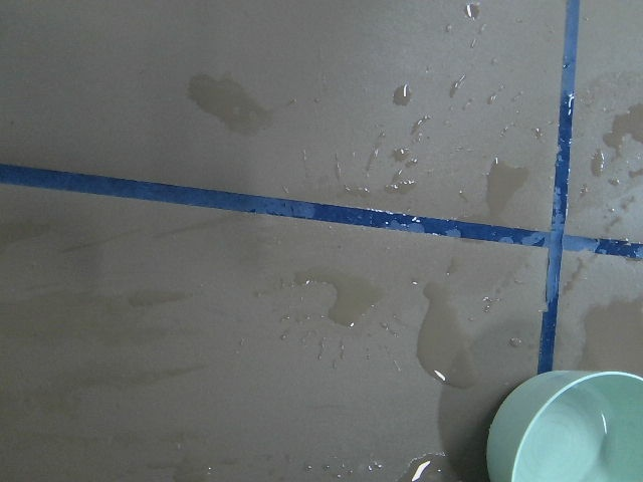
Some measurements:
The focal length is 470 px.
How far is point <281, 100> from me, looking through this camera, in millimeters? 268 mm
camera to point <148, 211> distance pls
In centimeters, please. 25.3 cm
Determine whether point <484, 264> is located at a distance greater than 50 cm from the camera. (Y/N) N
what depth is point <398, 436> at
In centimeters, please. 28.3 cm
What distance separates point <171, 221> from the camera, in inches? 10.1 in
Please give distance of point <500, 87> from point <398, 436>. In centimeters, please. 22.6 cm
